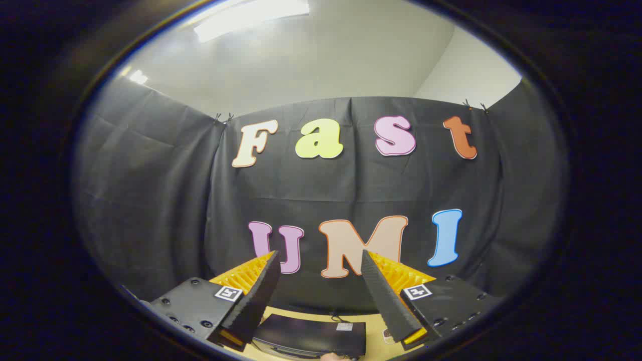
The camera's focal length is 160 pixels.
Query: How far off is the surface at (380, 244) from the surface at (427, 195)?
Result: ~31.0 centimetres.
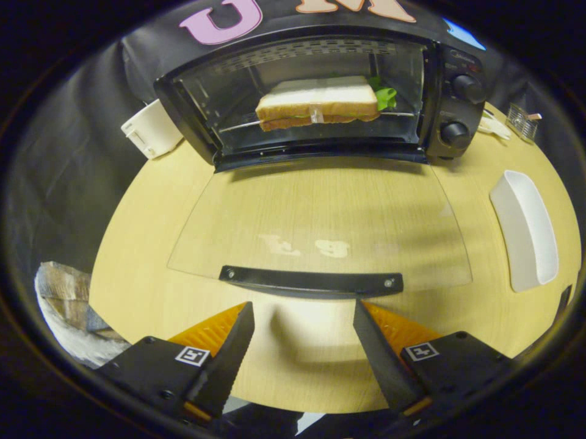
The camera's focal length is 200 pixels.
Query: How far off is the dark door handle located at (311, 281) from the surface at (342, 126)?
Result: ~21.3 centimetres.
